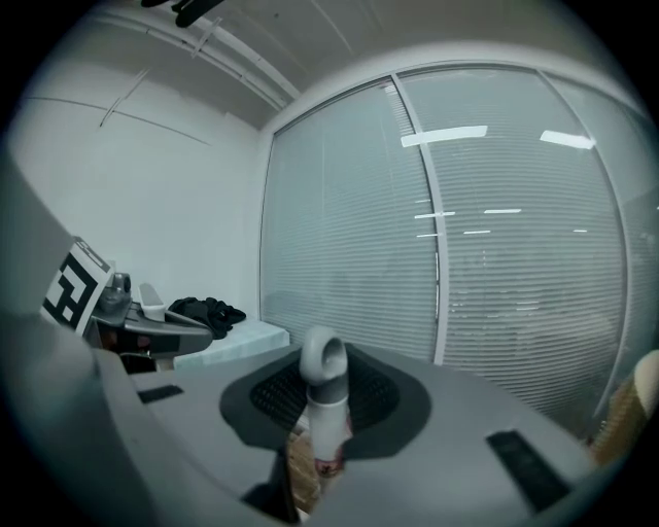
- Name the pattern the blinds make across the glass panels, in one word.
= Stripes
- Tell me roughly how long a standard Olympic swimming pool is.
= A standard Olympic swimming pool is 50 metres long.
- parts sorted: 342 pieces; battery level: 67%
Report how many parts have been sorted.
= 342 pieces have been sorted.
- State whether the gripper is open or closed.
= It's hard to tell from this view whether the gripper is open or closed.
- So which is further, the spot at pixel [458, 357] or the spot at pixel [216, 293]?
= spot at pixel [216, 293]
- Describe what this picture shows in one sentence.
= A fisheye view of a room shows a grey object with a ring-shaped top standing upright in front of the camera, with large glass panels with blinds, a white wall and a table holding dark fabric behind it.
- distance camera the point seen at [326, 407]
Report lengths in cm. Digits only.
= 7.9
